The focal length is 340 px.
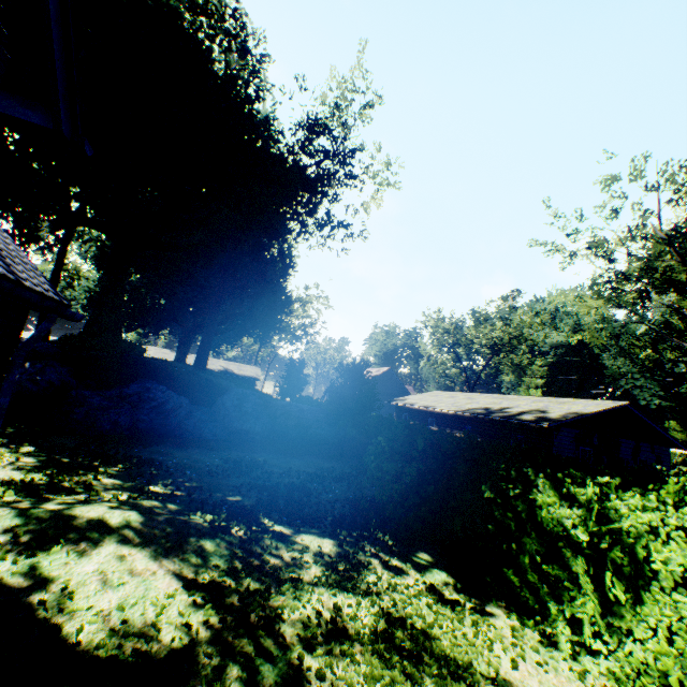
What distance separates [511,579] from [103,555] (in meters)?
6.16

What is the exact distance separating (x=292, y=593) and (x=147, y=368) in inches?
574

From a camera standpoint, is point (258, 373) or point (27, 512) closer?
point (27, 512)

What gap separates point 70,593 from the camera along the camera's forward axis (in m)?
3.91

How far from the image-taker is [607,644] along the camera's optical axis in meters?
4.54

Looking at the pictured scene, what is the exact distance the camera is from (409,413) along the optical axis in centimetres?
3578

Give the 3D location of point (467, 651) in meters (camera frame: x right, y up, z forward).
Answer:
(1.59, -3.96, 4.42)

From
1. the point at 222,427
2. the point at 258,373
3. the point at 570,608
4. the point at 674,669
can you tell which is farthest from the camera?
the point at 258,373

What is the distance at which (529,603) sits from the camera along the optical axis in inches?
217

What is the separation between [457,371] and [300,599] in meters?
55.1

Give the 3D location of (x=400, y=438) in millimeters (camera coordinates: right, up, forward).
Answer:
(1445, -2390, 8641)

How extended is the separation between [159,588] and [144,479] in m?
5.33

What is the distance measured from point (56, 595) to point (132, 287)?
42353 mm

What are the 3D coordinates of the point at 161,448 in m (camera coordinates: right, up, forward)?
(-6.67, -3.84, 12.60)

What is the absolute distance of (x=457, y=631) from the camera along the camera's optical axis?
16.0 feet

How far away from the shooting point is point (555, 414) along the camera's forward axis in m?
20.9

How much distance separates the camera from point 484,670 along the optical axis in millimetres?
4195

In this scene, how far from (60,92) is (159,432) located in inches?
522

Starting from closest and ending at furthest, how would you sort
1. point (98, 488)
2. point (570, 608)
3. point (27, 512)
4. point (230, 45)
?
point (570, 608) → point (27, 512) → point (98, 488) → point (230, 45)

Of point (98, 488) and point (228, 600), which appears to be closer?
point (228, 600)

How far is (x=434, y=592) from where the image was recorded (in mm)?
5816

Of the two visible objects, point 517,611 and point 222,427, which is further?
point 222,427

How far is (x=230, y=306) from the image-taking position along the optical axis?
44906 millimetres
